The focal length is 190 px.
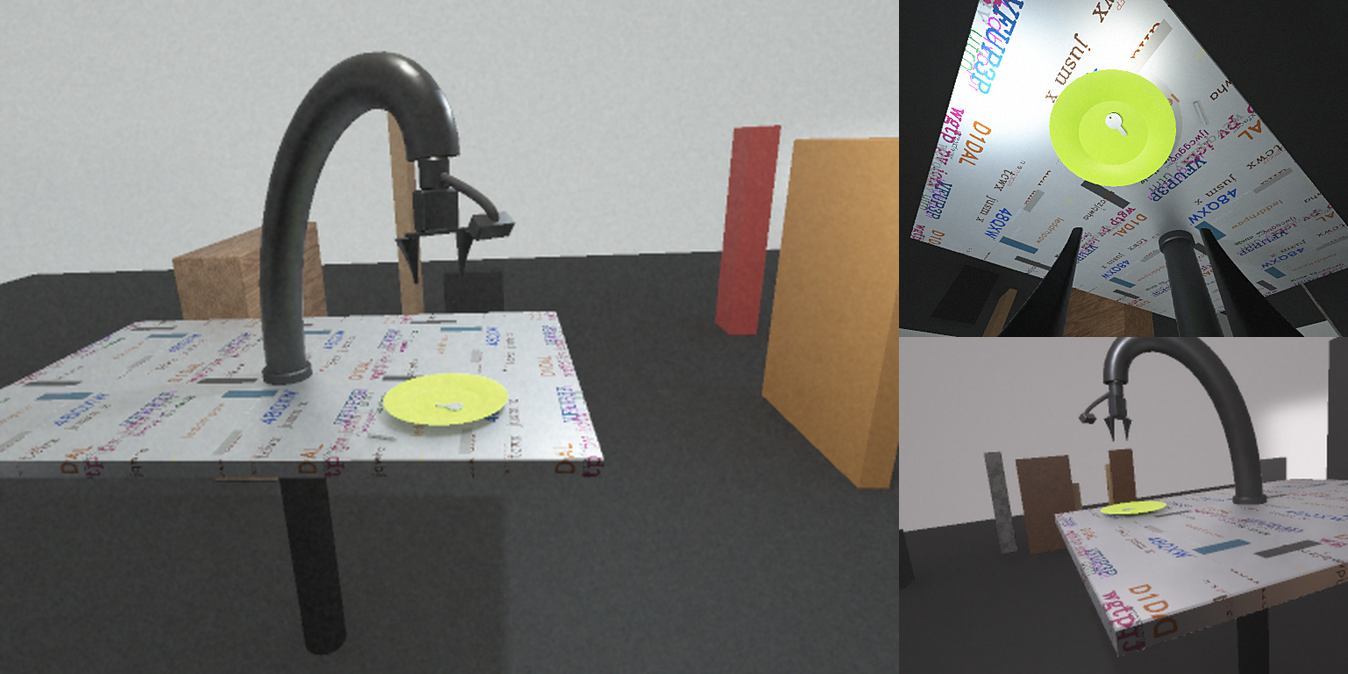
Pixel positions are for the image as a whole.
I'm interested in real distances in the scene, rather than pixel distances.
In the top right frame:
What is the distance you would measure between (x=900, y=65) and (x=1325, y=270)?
1767mm

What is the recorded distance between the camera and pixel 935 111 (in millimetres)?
895

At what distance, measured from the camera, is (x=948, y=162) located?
33.4cm

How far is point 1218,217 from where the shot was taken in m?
0.436

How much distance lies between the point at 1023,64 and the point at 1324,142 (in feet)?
4.846

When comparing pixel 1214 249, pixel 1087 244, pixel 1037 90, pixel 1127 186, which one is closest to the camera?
pixel 1214 249

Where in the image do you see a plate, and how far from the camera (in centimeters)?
(1103, 143), 31.4 centimeters

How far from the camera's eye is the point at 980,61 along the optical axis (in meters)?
0.246

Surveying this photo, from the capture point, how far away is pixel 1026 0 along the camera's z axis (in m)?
0.212

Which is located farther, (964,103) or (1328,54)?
(1328,54)

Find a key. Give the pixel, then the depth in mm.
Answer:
[1114, 122], 290 mm

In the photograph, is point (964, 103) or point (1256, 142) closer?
point (964, 103)

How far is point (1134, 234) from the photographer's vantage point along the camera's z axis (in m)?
0.469

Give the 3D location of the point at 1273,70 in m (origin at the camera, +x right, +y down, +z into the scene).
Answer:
(0.663, -0.431, 0.821)

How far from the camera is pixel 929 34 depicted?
0.725 m

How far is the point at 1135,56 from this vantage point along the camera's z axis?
0.807 ft

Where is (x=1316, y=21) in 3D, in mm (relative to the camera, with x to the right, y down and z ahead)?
(751, -571, 724)

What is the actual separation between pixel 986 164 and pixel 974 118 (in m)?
0.087

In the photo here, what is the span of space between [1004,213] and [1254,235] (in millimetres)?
607
